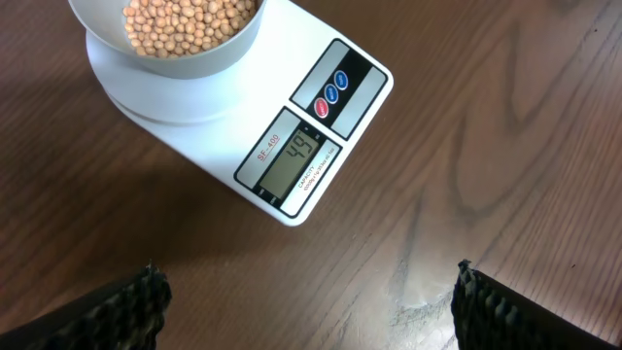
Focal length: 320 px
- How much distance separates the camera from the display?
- 23.7 cm
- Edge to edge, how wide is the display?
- 1.9 cm
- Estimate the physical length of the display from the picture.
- 5.1 cm
